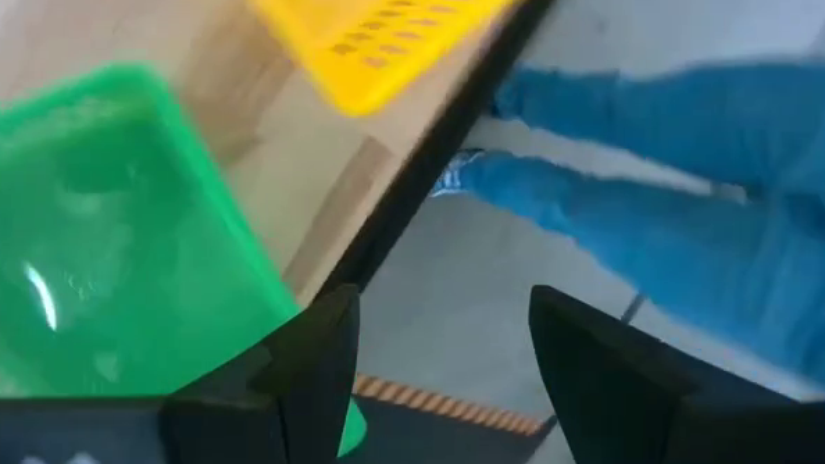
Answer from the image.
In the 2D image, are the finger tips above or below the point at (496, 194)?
below
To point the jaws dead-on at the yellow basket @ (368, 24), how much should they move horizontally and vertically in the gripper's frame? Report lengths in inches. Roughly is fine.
left 1 inch, up 3 inches
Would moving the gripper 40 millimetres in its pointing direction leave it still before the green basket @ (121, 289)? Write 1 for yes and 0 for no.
1
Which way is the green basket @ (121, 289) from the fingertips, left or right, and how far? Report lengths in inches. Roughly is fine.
left 5 inches
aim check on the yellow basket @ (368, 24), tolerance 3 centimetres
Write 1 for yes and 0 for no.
0
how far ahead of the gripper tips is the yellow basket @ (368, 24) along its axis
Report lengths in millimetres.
100 millimetres
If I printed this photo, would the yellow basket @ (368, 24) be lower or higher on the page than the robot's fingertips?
higher
